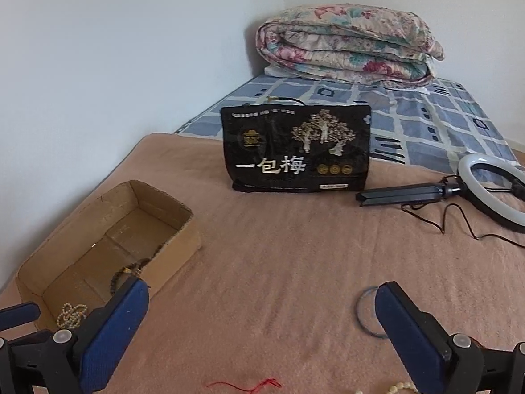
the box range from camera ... 42.1 centimetres.
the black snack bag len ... 23.0 centimetres.
